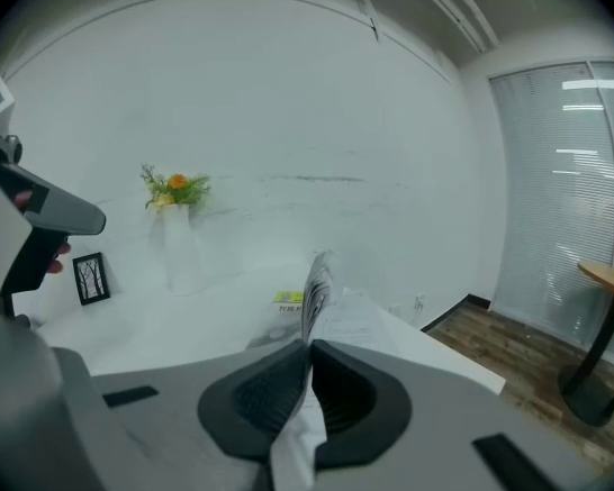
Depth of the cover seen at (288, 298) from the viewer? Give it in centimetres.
32.1 cm or so.

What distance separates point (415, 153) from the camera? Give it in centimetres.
The depth is 78.6 cm.

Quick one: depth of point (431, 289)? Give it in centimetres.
Approximately 101.4 cm.

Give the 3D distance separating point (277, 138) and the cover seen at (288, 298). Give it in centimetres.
Roughly 52.4 cm in a straight line.

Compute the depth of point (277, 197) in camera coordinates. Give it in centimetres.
It's about 56.5 cm away.

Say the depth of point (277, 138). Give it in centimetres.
I'd say 53.5 cm.

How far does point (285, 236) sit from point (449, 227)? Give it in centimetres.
roughly 116.7 cm

